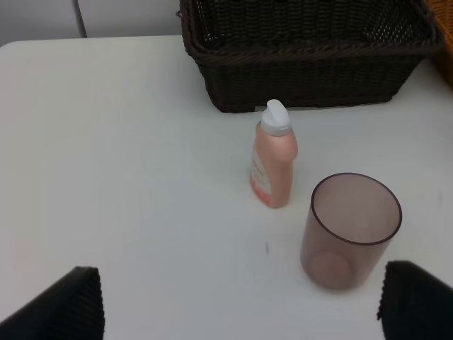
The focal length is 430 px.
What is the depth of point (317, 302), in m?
0.396
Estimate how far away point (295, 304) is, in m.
0.395
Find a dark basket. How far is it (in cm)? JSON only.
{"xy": [305, 78], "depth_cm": 51.1}
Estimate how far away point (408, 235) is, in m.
0.443
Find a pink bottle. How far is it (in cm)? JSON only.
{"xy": [272, 162], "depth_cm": 41.5}
